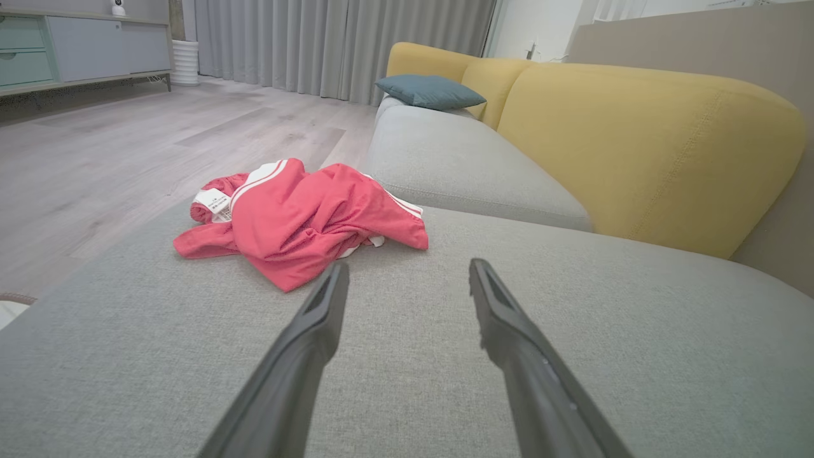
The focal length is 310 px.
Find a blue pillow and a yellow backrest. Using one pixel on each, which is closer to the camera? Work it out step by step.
Blue pillow: pixel (434, 93), depth: about 161.5 cm
Yellow backrest: pixel (668, 145), depth: about 61.2 cm
Comparison: 61.2 < 161.5
Closer: yellow backrest
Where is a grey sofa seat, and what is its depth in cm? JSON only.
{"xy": [442, 161], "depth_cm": 76.3}
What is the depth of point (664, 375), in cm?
26.1
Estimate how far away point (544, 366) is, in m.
0.06
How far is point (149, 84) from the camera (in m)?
2.52
